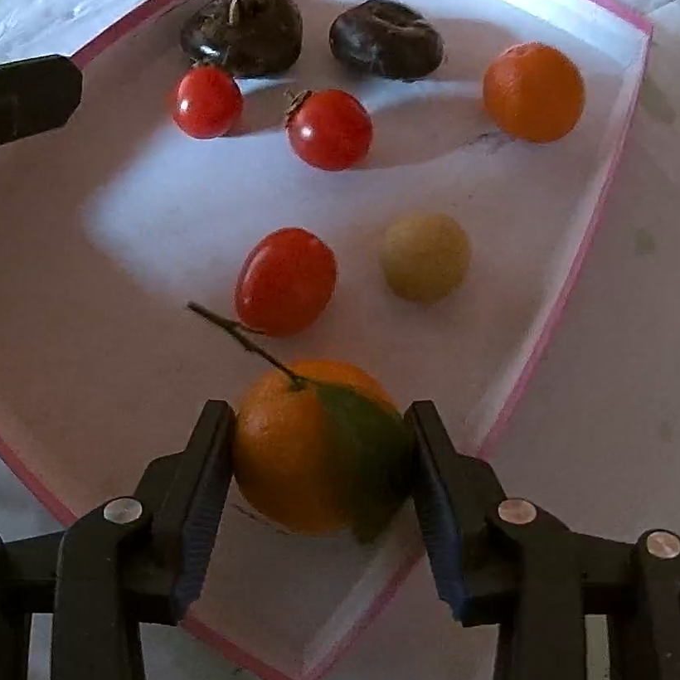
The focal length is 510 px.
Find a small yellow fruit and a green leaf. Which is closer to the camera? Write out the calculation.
Small yellow fruit: pixel (423, 255), depth ~ 14.1 cm
Green leaf: pixel (372, 442), depth ~ 9.2 cm
Depths: 9.2 < 14.1
Closer: green leaf
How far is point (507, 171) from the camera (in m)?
0.178
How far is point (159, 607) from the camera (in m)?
0.062
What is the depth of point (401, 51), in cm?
17.3
